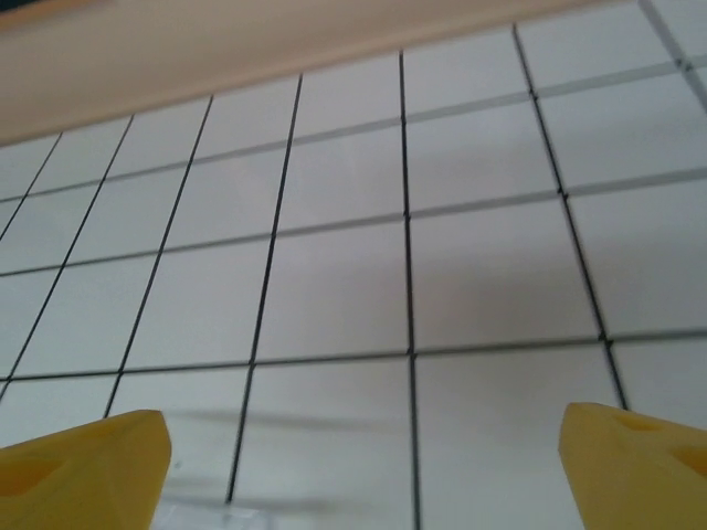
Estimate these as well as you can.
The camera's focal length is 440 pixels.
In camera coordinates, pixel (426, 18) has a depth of 404 millimeters.
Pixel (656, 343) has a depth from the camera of 215 millimeters.
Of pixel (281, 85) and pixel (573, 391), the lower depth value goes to pixel (573, 391).
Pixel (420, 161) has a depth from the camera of 324 millimeters.
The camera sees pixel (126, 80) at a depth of 480 millimeters.
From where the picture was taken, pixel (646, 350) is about 215 millimeters away.
